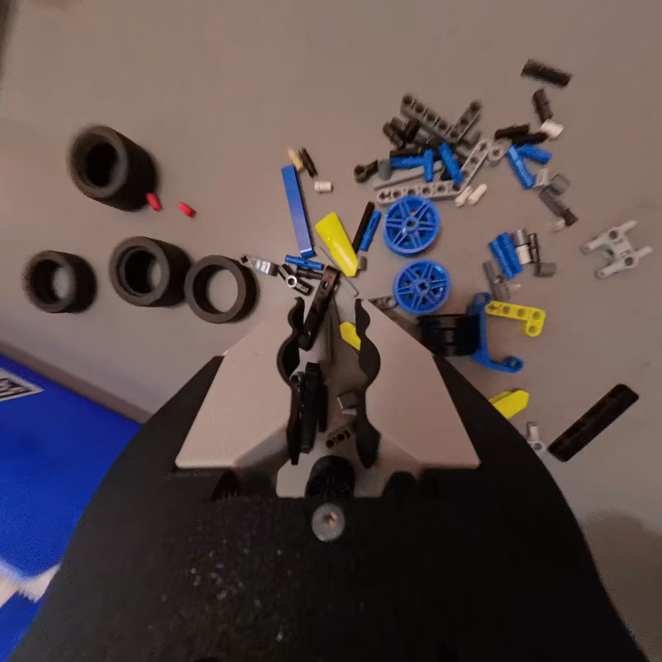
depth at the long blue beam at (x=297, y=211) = 17 centimetres
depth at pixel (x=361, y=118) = 17 centimetres
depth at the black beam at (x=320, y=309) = 17 centimetres
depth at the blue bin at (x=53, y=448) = 15 centimetres
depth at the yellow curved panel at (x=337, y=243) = 17 centimetres
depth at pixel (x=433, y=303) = 16 centimetres
